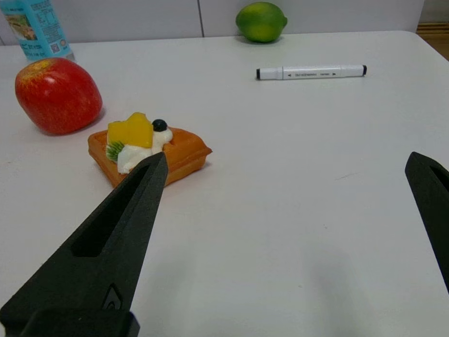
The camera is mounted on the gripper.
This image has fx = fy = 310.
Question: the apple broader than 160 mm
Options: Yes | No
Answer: No

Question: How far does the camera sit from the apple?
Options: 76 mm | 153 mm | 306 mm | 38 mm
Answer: 306 mm

